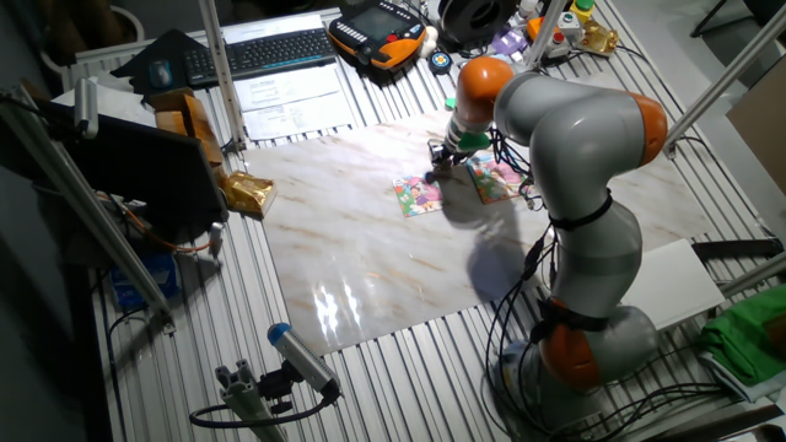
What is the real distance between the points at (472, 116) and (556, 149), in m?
0.433
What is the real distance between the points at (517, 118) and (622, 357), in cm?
45.3
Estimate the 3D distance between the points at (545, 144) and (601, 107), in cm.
9.9
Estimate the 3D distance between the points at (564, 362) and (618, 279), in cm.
17.1
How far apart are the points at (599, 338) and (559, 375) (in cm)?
9.6
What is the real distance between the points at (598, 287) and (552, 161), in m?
0.235
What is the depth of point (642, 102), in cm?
84.8
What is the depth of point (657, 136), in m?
0.847
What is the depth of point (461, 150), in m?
1.419
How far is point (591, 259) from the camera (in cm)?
90.3
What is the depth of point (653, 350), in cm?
98.9
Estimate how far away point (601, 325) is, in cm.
93.0
